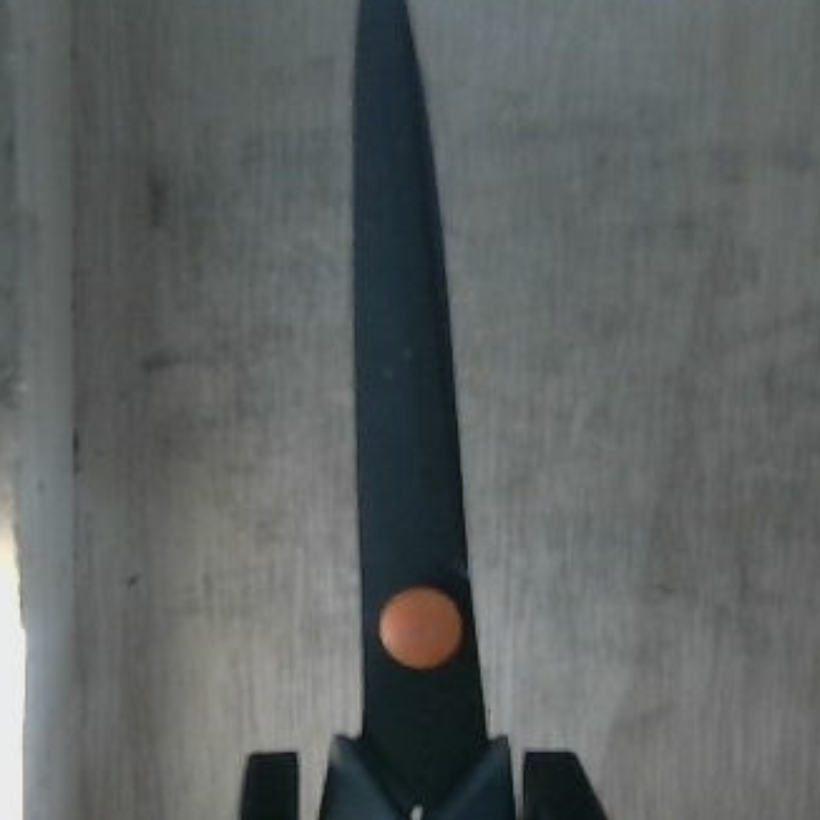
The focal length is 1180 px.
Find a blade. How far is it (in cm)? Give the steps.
Location: (421, 715)
Endpoints: (355, 377), (450, 368)
Size in pixels = √((450 − 355)² + (377 − 368)²) = 95 px
Physical size ≈ 1.2 cm
Depth = focal length × physical size / size in pixels = 1180 × 1.2 / 95 = 14.9 cm
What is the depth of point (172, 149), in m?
0.218
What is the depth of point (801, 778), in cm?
22.7
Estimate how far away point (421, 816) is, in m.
0.143
